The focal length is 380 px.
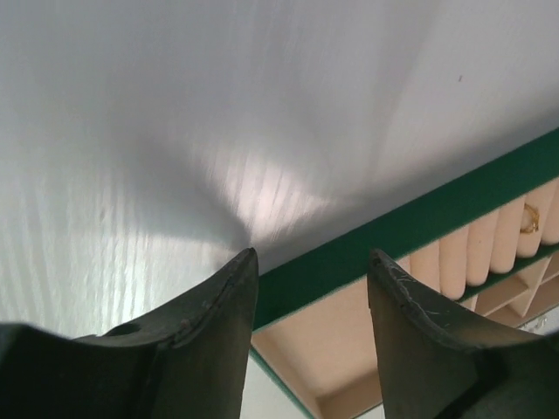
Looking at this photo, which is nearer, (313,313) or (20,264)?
(20,264)

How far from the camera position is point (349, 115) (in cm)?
13.0

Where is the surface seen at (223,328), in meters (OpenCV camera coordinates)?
(-0.013, 0.029, 0.091)

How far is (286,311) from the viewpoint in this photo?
153 millimetres

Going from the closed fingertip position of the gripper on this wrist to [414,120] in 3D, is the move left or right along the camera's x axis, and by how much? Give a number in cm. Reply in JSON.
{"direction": "right", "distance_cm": 3.9}

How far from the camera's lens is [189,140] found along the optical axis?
118mm

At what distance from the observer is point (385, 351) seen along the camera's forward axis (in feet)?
0.340

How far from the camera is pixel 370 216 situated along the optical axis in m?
0.165

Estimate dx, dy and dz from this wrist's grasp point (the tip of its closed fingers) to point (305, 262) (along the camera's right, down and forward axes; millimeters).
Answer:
(-2, 5, 15)

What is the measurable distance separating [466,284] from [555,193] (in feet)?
0.210

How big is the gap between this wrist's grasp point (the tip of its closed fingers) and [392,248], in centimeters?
3.6

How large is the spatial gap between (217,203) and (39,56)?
0.211ft

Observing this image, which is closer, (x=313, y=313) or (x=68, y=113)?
(x=68, y=113)

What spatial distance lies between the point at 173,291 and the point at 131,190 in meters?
0.052

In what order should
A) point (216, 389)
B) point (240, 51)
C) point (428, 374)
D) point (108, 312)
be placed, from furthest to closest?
point (108, 312), point (240, 51), point (216, 389), point (428, 374)

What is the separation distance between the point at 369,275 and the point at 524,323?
0.196 metres

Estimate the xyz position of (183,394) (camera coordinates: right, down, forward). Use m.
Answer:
(-0.016, 0.032, 0.066)

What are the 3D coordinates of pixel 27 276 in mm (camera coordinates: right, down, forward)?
(-83, 22, 131)

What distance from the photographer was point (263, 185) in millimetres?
137

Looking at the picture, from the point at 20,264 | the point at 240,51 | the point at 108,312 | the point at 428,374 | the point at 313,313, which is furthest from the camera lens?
the point at 313,313

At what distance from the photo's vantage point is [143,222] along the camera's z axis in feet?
0.432

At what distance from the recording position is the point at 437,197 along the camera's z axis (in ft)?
0.538

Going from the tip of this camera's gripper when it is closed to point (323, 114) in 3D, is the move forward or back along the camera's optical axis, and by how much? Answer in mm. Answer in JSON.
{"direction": "back", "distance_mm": 22}

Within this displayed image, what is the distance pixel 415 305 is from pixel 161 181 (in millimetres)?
85

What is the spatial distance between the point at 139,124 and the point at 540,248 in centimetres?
21.2

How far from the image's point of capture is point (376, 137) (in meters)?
0.139

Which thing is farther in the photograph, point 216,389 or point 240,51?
point 240,51
